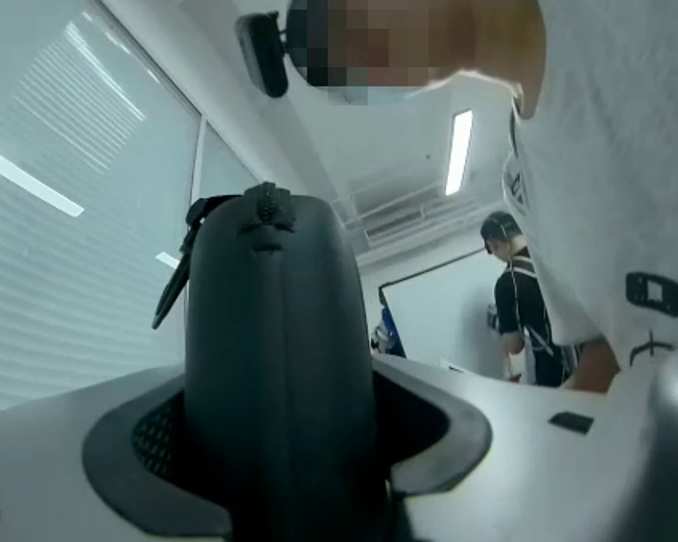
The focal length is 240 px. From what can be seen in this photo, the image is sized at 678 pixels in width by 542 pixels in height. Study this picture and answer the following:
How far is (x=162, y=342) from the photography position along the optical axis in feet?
1.37

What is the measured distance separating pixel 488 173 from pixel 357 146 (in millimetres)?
2121

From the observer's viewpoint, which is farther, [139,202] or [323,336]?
[139,202]

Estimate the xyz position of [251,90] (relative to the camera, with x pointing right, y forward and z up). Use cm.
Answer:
(-68.5, 159.9, 152.6)

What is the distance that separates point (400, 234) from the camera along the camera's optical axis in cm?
349.0

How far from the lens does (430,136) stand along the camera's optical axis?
2.62 meters

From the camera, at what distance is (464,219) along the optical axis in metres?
3.43

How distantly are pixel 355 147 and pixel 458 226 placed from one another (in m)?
2.04

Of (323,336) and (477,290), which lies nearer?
(323,336)

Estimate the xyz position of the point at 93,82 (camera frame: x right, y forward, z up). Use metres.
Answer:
(-0.593, 0.292, 0.466)

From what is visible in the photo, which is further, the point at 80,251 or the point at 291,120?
the point at 291,120

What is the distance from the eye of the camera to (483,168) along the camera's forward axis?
10.033 feet

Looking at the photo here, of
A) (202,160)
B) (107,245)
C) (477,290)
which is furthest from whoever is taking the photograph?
(477,290)

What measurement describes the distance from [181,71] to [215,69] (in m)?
0.57

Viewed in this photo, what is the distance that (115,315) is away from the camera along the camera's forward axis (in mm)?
325

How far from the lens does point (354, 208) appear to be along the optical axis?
3486mm

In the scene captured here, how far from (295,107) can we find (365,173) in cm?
129.9

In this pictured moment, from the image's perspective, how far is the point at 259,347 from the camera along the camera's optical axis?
0.07 m

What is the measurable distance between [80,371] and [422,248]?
157.12 inches

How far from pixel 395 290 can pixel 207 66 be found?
5.998ft

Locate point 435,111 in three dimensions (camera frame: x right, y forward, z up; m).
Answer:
(1.131, 2.290, 1.705)

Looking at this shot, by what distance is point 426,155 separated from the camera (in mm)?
2910

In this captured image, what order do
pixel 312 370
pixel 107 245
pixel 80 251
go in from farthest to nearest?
pixel 107 245 > pixel 80 251 > pixel 312 370
